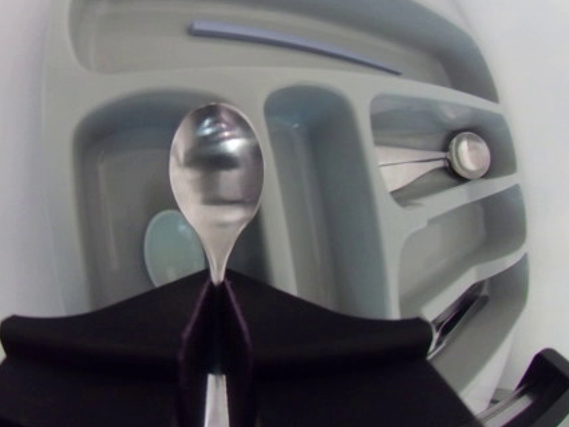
> Is the spot at 221,24 more in the foreground than the metal spoon seen at 216,177?
(A) Yes
(B) No
(B) No
> What's the distance between the spot at 291,3 and the metal spoon seen at 216,177?
(A) 8.9 cm
(B) 14.5 cm
(B) 14.5 cm
> Assess if the spot at 404,8 is at a larger distance from the camera than the spot at 111,34.
(A) Yes
(B) No
(A) Yes
> Let me check the distance from the spot at 384,202 to the spot at 212,234.
(A) 5.0 cm
(B) 7.3 cm
(B) 7.3 cm
